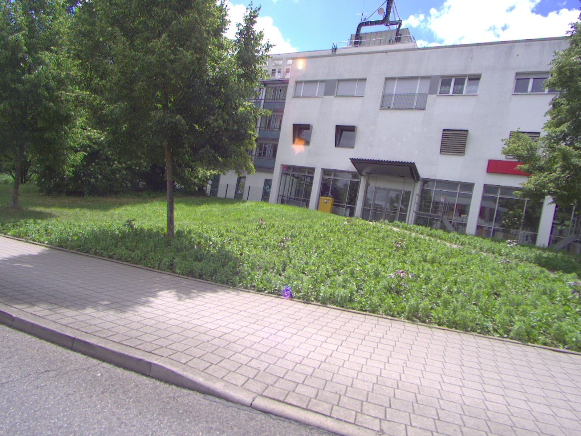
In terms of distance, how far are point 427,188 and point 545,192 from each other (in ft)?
39.9

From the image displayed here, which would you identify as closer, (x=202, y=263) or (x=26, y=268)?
(x=26, y=268)

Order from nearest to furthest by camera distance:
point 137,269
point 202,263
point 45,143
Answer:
point 137,269
point 202,263
point 45,143

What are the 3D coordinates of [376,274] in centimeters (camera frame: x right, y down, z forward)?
(194, 123, 819)

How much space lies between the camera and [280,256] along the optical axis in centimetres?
932

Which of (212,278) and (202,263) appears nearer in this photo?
(212,278)

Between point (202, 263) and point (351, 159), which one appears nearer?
point (202, 263)

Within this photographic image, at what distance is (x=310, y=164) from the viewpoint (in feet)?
94.5

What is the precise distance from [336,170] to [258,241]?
17.8m

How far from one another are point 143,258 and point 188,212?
9096 millimetres

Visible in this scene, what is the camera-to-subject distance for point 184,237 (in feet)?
34.6

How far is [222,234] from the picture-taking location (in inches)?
451

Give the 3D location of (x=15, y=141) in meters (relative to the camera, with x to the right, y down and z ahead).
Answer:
(-10.25, -2.72, 13.07)

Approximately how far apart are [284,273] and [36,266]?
4.95 m

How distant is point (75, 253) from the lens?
8.27 metres

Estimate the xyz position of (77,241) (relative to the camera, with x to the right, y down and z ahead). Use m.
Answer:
(-5.47, 0.57, 9.01)

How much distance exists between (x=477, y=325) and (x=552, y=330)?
135cm

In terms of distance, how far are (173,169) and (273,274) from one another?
5135 millimetres

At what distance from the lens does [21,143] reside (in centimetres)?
1309

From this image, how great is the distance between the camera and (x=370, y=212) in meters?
26.4

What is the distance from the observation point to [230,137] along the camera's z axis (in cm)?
983

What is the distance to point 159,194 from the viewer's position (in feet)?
72.5

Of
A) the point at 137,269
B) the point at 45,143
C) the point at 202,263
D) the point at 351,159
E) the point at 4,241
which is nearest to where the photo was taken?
the point at 137,269
